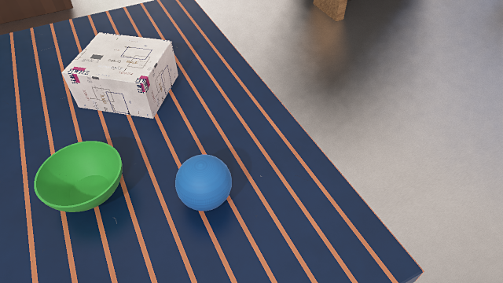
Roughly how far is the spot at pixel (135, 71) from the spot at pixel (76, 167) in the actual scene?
0.16 metres.
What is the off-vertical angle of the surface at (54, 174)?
30°.
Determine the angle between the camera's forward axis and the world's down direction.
42°.
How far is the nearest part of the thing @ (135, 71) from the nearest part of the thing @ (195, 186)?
0.14 metres.
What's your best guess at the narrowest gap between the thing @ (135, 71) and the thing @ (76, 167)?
0.09 metres.
